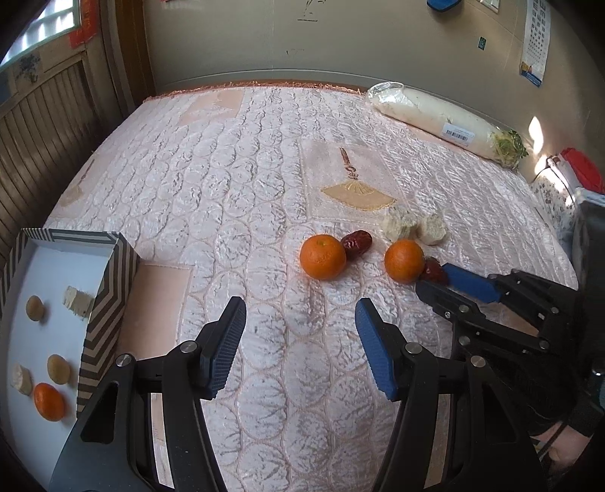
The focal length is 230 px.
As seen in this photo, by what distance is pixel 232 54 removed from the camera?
46.2 cm

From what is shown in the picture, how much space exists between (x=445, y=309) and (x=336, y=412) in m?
0.095

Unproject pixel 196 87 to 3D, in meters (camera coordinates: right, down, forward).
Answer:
(-0.232, -0.361, 0.399)

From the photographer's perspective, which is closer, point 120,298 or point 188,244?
point 120,298

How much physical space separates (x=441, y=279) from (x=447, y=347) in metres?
0.055

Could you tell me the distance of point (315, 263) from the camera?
0.151 m

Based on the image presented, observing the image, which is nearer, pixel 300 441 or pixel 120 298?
pixel 300 441

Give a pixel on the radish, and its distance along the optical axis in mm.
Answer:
(416, 108), 289 mm

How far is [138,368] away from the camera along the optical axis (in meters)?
0.063

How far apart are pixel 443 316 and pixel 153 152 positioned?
1.194 feet

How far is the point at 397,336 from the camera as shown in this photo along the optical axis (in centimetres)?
8.2

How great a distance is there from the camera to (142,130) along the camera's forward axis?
0.294 metres

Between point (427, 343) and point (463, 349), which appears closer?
point (463, 349)

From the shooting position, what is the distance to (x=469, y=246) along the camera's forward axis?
19.5 cm

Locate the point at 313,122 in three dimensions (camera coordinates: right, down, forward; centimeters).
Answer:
(2.1, -18.0, 30.1)

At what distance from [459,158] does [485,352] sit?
33.1 cm

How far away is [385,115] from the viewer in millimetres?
342

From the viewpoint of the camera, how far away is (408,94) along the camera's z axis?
0.285m
